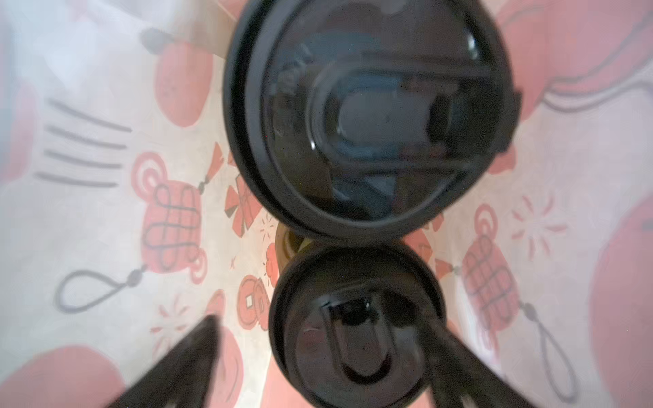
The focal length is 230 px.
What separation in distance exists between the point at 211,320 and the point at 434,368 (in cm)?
8.7

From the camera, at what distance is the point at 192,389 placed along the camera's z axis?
7.9 centimetres

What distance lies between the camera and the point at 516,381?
0.519ft

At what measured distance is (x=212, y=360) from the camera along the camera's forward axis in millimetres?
92

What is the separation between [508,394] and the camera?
56 millimetres

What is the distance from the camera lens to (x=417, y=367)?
0.354ft

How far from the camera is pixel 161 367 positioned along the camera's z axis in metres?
0.07

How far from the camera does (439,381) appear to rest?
0.264 ft

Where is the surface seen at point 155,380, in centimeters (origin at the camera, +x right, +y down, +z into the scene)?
(-4.4, 4.8, 6.2)

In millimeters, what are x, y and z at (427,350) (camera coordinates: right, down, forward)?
(42, 56, 88)

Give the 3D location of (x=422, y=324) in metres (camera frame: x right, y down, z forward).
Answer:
(0.042, 0.049, 0.090)

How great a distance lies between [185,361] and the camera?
0.07 m

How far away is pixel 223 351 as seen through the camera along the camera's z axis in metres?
0.20
